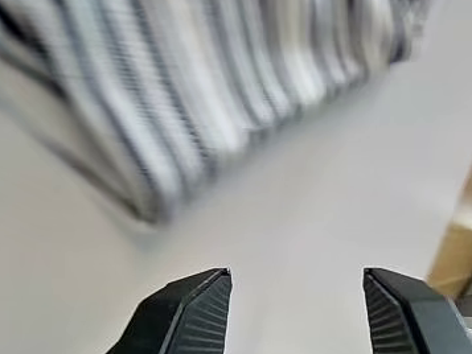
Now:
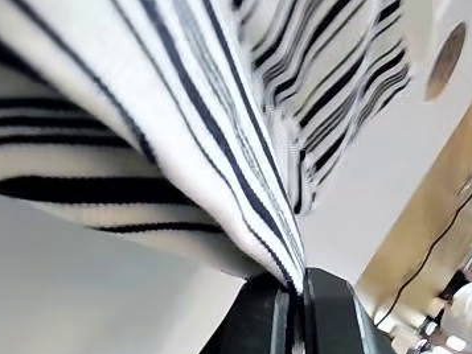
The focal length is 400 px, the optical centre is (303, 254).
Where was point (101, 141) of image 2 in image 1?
moved
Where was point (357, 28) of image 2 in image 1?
out of view
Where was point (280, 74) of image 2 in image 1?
out of view
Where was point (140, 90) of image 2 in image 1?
out of view
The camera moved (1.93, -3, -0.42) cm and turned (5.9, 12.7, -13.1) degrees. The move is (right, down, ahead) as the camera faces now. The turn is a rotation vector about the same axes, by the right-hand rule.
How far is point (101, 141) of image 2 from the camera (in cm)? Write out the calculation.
In image 1: it moved, so can't triangulate
Depth by eye ~ 6.6 cm
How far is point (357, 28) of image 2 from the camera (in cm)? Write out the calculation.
In image 1: out of view, so can't triangulate
Depth by eye ~ 12.6 cm
